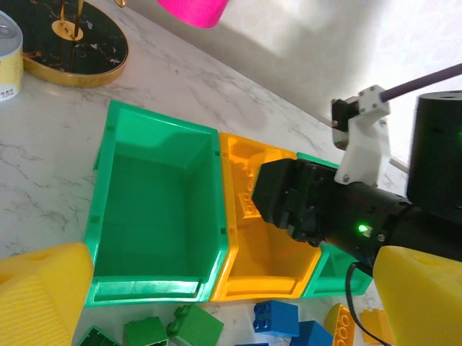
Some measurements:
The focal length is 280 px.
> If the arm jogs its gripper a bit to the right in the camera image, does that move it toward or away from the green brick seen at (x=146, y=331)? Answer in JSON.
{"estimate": "away from"}
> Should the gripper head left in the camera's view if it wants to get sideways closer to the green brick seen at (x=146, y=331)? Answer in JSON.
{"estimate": "yes"}
